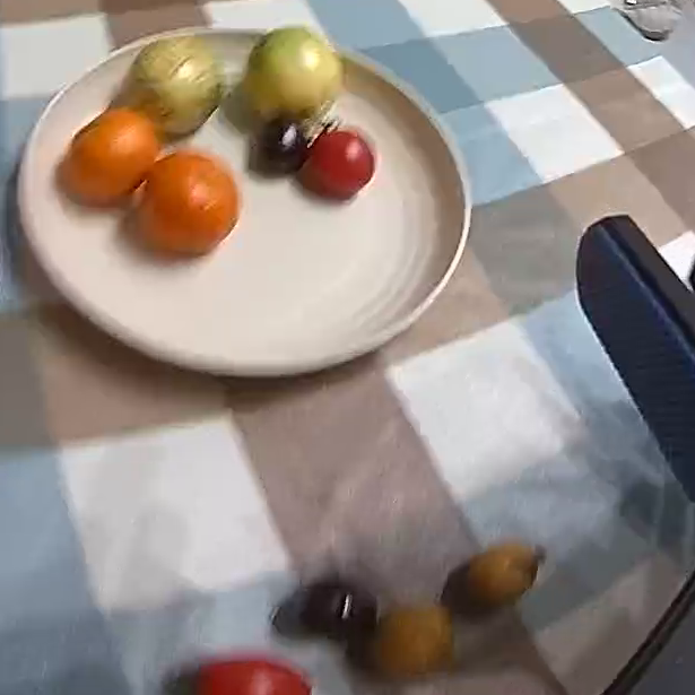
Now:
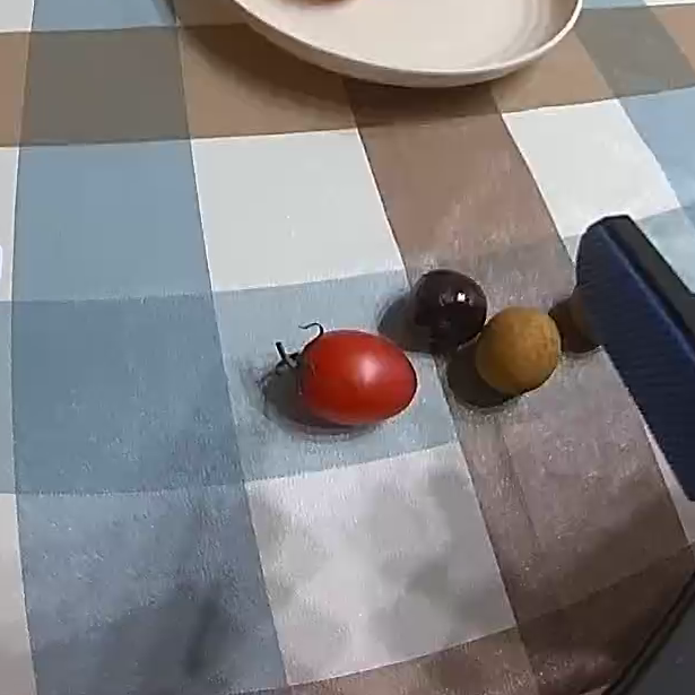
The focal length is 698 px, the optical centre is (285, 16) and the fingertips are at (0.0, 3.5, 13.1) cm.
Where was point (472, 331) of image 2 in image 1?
[365, 630]
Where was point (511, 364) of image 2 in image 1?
[406, 660]
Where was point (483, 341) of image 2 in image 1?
[376, 639]
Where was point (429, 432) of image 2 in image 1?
out of view
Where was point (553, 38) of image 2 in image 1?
[440, 281]
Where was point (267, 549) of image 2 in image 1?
out of view
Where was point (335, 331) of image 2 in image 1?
[220, 661]
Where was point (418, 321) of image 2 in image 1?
[310, 621]
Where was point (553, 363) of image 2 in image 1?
[447, 652]
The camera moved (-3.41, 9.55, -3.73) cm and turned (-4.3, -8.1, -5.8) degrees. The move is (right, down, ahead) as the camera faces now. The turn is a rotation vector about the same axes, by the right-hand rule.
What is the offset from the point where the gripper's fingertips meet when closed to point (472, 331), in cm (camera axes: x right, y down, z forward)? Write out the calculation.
In image 1: (365, 630)
Lens distortion: too large to triangulate
Estimated depth ≈ 22.2 cm
Right of the camera ≈ 6.6 cm
Down from the camera ≈ 11.1 cm
Offset = (right, down, depth) - fingertips = (6.6, 11.1, 22.2) - (0.0, 3.5, 13.1) = (6.6, 7.6, 9.1) cm
Between the fingers? no
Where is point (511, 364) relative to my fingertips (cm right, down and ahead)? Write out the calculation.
In image 1: (406, 660)
Lens distortion: too large to triangulate
Estimated depth ≈ 20.3 cm
Right of the camera ≈ 7.6 cm
Down from the camera ≈ 11.6 cm
Offset = (right, down, depth) - fingertips = (7.6, 11.6, 20.3) - (0.0, 3.5, 13.1) = (7.6, 8.1, 7.2) cm
Between the fingers? no
